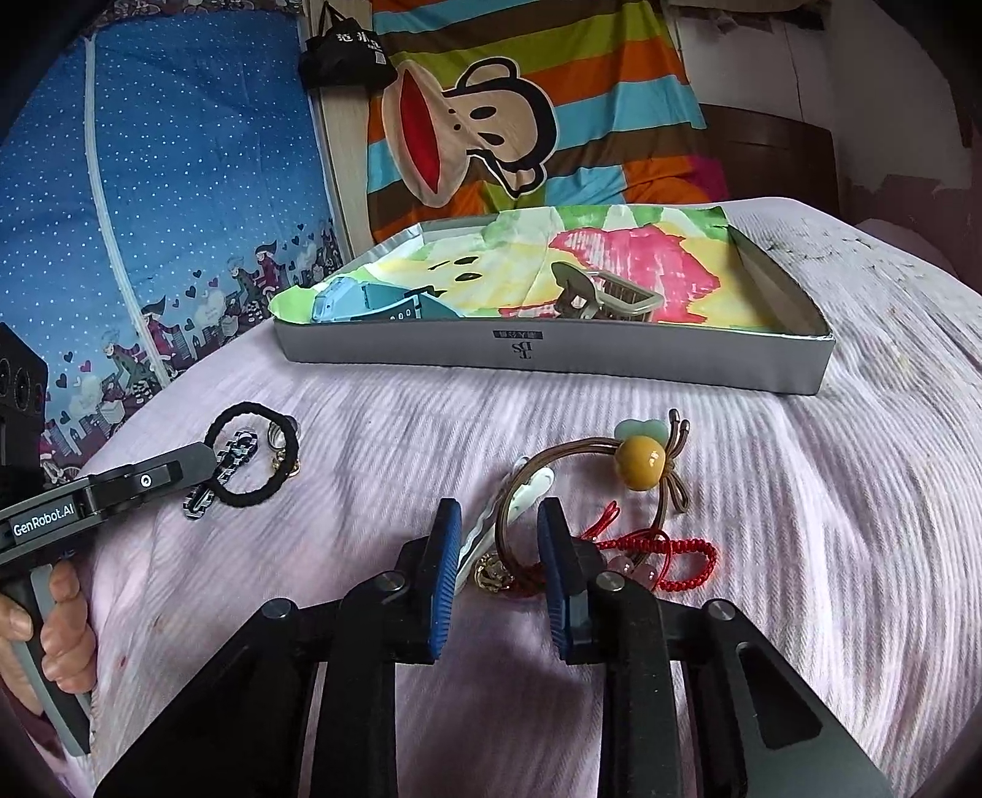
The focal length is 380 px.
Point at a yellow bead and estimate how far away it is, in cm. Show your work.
Position in the image: (639, 458)
Edge pixels: (632, 490), (645, 436)
Apparent size = √((645 - 632)² + (490 - 436)²) = 56 px
True size ≈ 1.8 cm
Distance = focal length · true size / apparent size = 380 · 1.8 / 56 = 12.2 cm
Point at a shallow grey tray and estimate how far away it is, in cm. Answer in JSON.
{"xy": [789, 361], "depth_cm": 13.3}
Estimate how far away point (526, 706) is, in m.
0.078
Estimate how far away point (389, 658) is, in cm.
5.7
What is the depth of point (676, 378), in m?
0.159
